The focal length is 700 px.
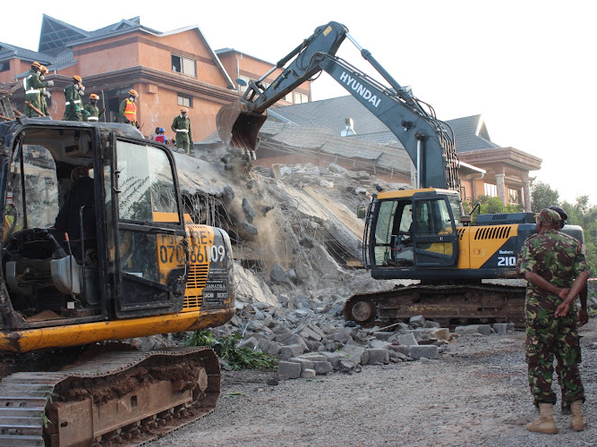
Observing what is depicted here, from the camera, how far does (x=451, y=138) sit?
13.7 metres

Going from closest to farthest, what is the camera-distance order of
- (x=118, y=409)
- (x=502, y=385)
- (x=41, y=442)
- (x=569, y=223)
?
(x=41, y=442) → (x=118, y=409) → (x=502, y=385) → (x=569, y=223)

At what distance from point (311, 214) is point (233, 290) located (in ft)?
38.1

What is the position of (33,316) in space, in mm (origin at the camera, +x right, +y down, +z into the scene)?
(-1979, 699, 5168)

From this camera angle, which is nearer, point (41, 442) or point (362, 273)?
point (41, 442)

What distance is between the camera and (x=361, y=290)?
53.3 feet

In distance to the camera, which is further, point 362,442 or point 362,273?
point 362,273

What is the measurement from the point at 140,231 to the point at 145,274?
0.36 m

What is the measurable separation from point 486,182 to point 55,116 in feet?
64.3

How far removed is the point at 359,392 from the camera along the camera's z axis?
24.0 ft

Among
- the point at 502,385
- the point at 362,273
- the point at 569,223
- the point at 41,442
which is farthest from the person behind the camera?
the point at 569,223

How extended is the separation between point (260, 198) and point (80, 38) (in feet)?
79.6

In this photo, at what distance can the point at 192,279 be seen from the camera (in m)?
6.45

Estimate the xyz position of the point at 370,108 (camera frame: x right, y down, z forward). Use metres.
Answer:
(1.51, -2.39, 14.48)

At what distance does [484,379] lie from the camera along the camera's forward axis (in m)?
7.77

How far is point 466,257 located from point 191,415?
717 cm

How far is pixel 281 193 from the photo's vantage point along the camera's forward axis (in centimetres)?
1860

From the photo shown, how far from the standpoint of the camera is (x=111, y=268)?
5.48 m

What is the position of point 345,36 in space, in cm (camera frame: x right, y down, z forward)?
(100, -404, 1502)

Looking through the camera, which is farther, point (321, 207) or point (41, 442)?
point (321, 207)

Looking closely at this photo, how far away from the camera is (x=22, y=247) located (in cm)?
528

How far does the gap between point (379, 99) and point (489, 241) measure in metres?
3.95

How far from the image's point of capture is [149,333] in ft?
19.5
